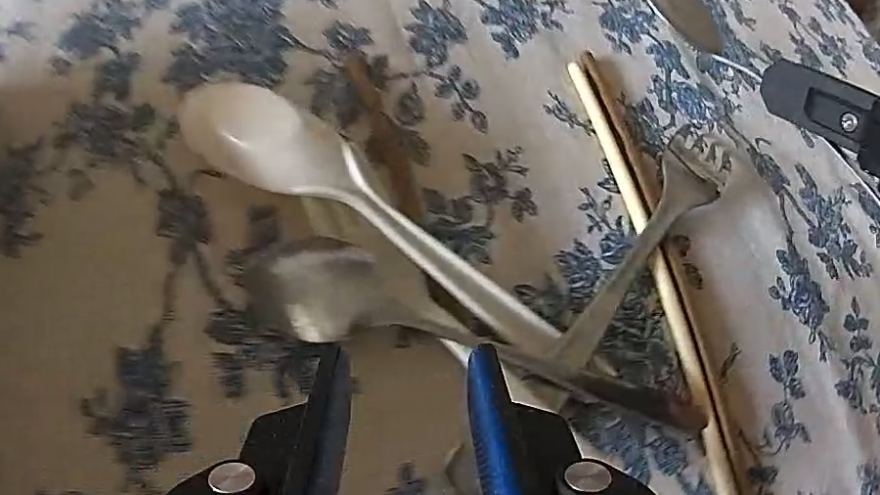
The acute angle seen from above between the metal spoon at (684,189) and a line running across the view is 46°.
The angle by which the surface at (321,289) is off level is 16°.
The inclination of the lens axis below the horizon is 59°.
